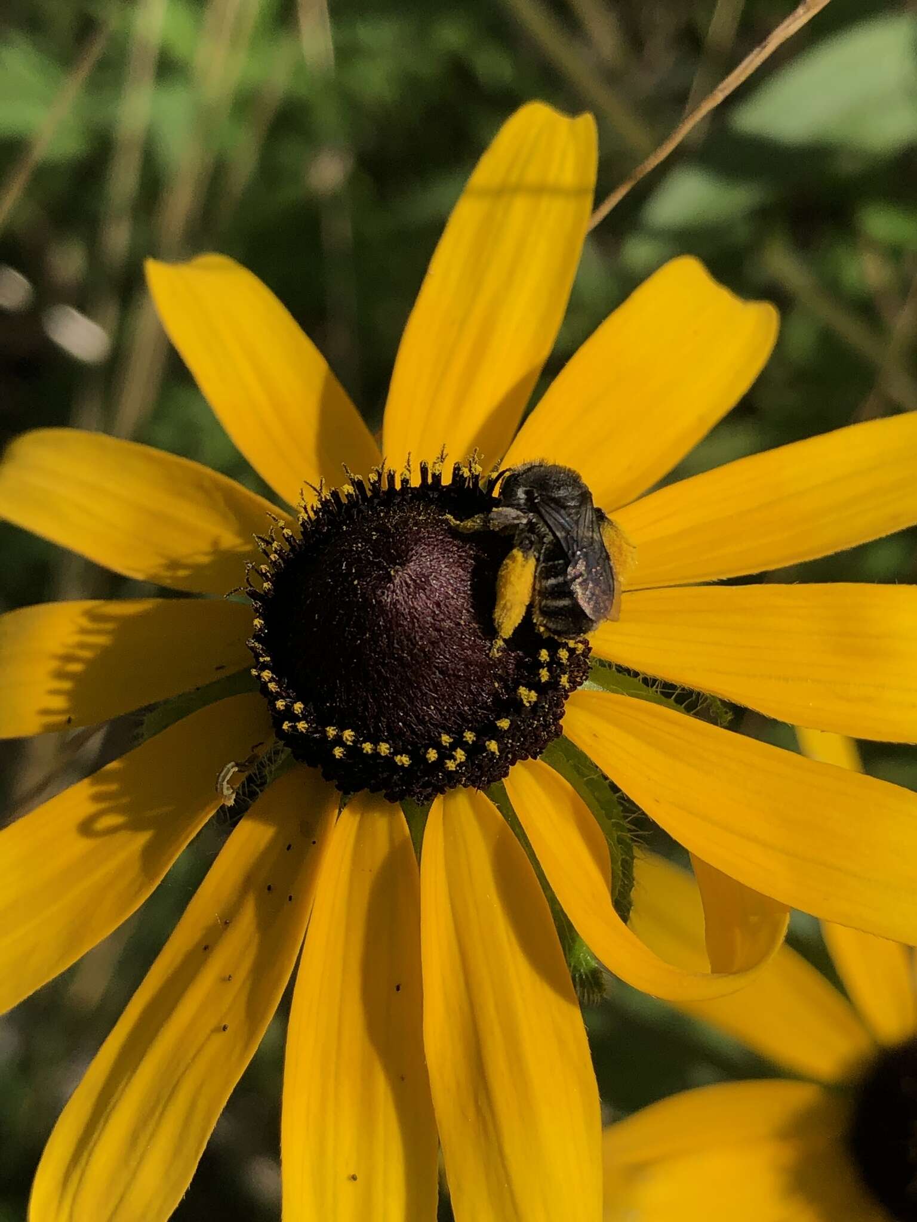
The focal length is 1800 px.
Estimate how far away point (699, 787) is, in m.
0.087
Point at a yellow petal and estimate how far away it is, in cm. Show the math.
Position in the image: (493, 291)
Edge pixels: (415, 465), (562, 115)
Apparent size = √((562 - 415)² + (465 - 115)²) = 380 px
Real size ≈ 2.1 cm
Distance from the camera = focal length × real size / apparent size = 1800 × 2.1 / 380 = 9.9 cm
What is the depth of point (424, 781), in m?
0.086
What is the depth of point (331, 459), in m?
0.100
